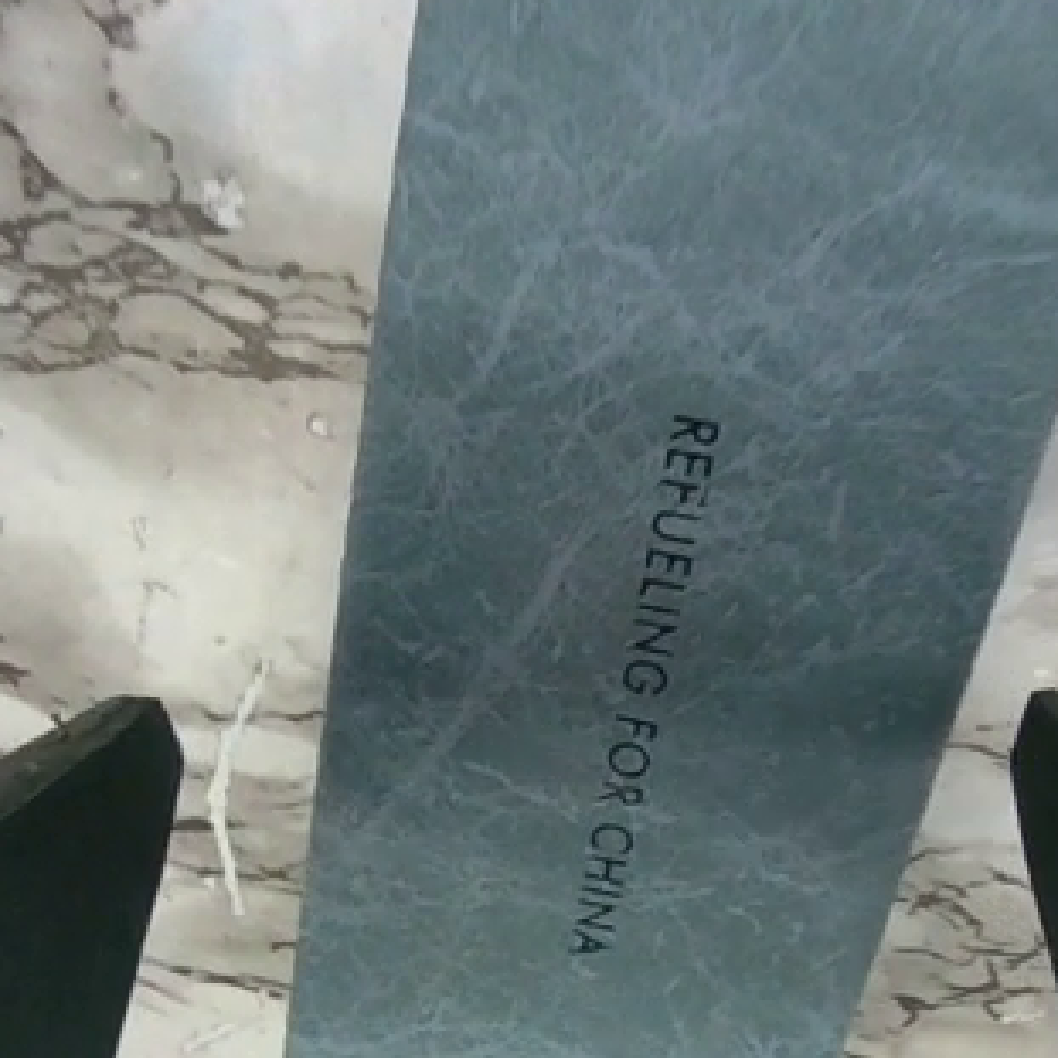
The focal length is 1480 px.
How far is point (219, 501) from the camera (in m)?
0.189
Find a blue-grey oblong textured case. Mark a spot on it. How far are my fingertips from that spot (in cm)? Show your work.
Where the fingertips would meet: at (596, 726), depth ~ 14.9 cm
Blue-grey oblong textured case: at (777, 110), depth ~ 12.9 cm
Forward = object depth - fingertip depth = 12.9 - 14.9 = -2.0 cm
Right of the fingertips ~ 1.7 cm
Down from the fingertips ~ -5.6 cm
Total distance = sqrt(forward**2 + right**2 + down**2) = sqrt((-2.0)**2 + 1.7**2 + (-5.6)**2) = 6.2 cm
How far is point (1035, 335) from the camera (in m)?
0.135
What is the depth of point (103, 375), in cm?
18.3
